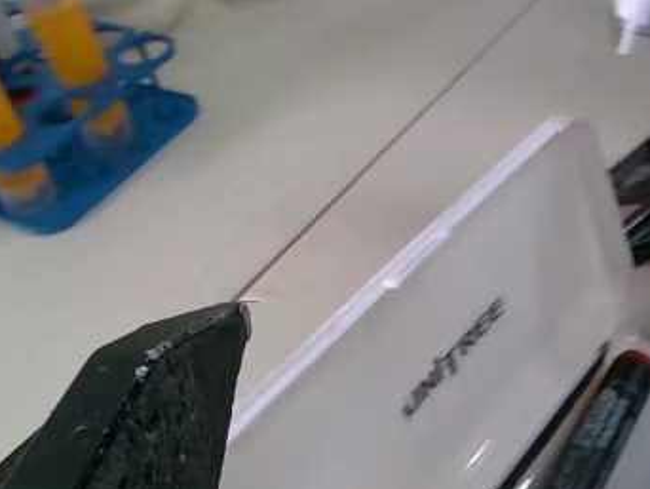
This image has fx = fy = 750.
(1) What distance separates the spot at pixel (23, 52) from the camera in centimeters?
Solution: 47.3 centimetres
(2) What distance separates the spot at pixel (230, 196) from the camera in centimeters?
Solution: 41.8 centimetres
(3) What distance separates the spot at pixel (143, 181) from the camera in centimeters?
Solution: 44.1 centimetres
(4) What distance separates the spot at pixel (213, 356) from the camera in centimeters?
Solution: 9.0 centimetres
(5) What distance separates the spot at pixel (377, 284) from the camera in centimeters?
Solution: 21.2 centimetres
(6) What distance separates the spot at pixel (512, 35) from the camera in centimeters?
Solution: 49.4 centimetres
